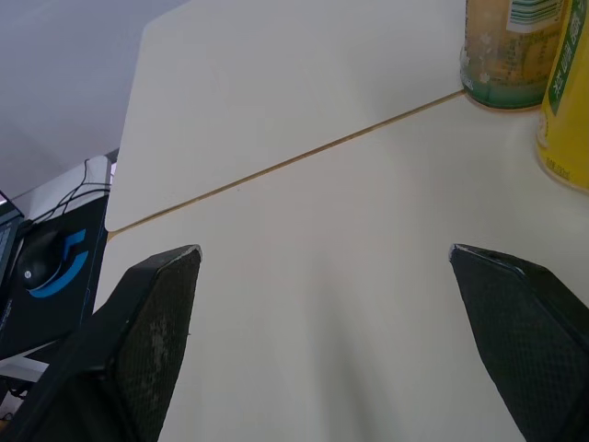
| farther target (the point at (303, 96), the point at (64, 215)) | The point at (64, 215) |
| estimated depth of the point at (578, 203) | 17cm |
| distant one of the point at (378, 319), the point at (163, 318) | The point at (378, 319) |
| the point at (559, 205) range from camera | 17cm |
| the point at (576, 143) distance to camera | 16cm |
